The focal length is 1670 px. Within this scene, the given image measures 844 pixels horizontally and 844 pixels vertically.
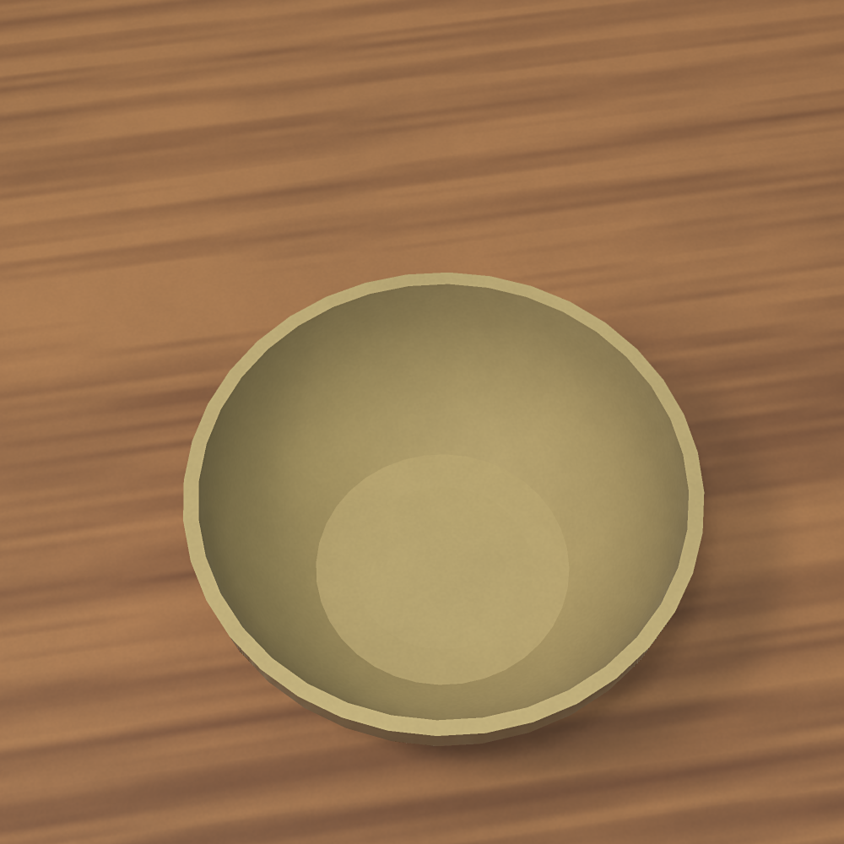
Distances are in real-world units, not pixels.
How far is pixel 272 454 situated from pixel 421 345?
0.041 metres

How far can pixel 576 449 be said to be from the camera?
36.5 cm

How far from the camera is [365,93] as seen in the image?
1.422 ft

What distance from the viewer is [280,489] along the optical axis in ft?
1.182

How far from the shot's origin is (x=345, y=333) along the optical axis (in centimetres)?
35.9

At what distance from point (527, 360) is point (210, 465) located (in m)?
0.074

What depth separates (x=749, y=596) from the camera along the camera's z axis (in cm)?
36.2

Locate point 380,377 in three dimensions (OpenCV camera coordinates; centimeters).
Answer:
(-0.9, -1.0, 36.8)

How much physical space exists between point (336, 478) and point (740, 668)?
9.6cm

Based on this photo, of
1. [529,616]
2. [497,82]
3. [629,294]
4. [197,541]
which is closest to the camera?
[197,541]

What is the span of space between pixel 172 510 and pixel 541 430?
84 millimetres

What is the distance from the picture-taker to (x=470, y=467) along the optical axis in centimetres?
37.3

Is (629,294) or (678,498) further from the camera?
(629,294)

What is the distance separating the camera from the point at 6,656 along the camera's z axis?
14.02 inches

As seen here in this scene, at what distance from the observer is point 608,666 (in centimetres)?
31.0

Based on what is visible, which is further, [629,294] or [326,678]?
[629,294]

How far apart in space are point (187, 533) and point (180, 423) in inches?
2.53

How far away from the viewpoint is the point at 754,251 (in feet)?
1.337

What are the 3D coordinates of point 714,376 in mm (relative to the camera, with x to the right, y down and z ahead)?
(68, -11, 390)

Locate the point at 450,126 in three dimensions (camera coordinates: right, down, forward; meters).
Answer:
(0.007, -0.076, 0.428)

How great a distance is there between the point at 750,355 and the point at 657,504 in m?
0.064

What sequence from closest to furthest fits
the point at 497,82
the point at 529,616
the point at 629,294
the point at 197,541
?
the point at 197,541 → the point at 529,616 → the point at 629,294 → the point at 497,82
